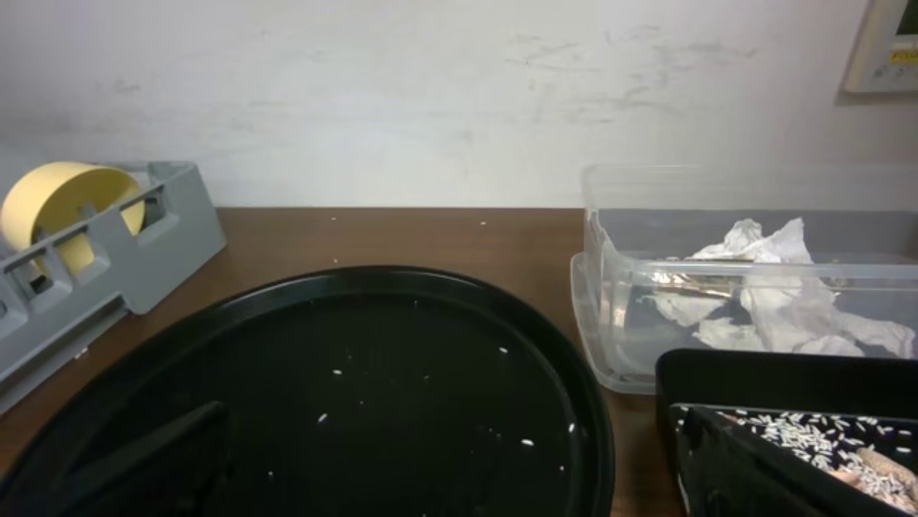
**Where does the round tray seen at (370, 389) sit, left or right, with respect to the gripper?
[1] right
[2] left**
2

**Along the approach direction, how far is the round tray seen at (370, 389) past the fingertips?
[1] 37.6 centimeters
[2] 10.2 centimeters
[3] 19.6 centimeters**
3

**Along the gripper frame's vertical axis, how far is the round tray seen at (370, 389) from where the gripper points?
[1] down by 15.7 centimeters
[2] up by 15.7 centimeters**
1

